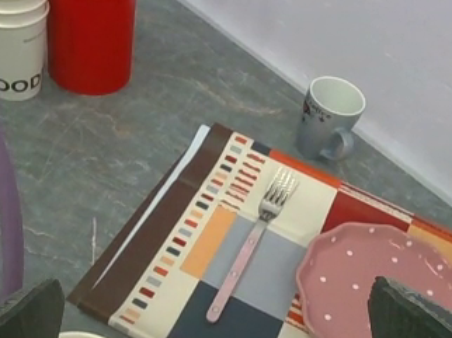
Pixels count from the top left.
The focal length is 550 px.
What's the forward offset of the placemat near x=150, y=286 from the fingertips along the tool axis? 8.3 inches.
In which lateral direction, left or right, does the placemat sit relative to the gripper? Left.
